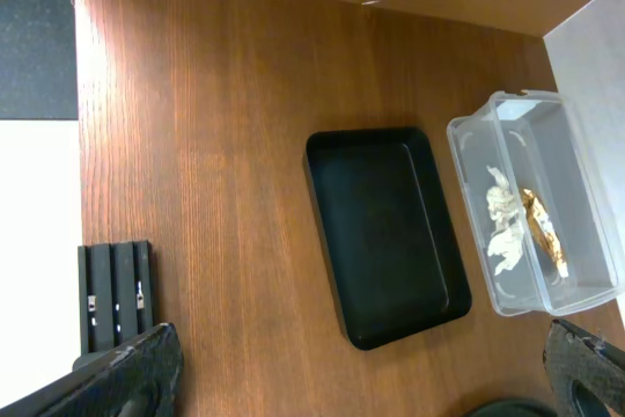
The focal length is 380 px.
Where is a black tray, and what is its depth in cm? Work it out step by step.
Location: (387, 236)
Endpoints: (358, 130), (412, 333)
Span in the image = √((412 − 358)² + (333 − 130)²) = 210 px
Real span ≈ 28.0 cm
Distance from the camera = focal length × real span ÷ span in the image = 380 × 28.0 ÷ 210 = 50.7 cm
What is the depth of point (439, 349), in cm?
51.0
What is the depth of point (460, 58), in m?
0.664
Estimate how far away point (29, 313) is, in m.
0.359
